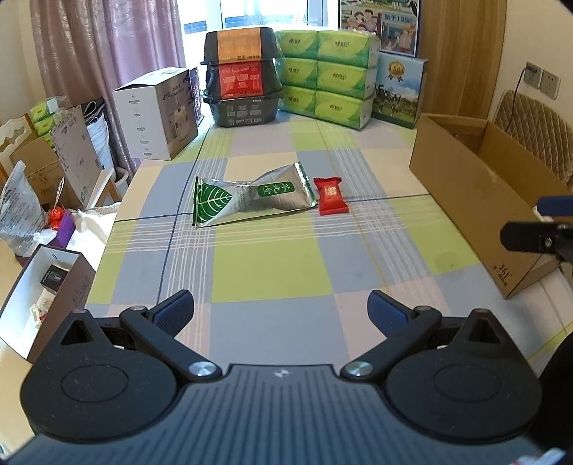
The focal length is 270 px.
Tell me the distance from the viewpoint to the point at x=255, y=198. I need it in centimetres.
~39.8 centimetres
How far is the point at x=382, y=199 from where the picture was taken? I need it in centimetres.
~44.0 centimetres
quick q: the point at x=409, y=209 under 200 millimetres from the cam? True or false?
false
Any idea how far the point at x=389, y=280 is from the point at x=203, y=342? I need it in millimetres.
~237 millimetres
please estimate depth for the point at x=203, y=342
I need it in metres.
~0.265 metres
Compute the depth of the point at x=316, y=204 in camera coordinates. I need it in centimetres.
~42.8 centimetres
